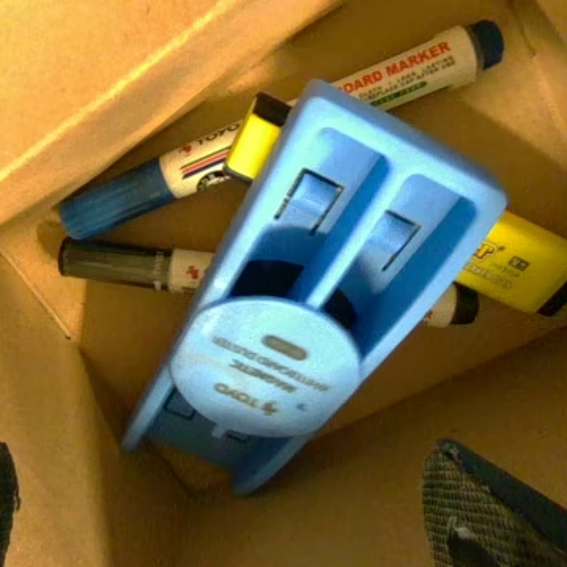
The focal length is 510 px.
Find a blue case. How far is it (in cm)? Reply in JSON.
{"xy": [370, 211], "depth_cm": 11.8}
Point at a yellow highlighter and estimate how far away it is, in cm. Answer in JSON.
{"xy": [528, 268], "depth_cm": 15.1}
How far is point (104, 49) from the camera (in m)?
0.074
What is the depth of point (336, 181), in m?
0.121
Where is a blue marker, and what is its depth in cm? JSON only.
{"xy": [444, 63], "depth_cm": 14.0}
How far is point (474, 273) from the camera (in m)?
0.153
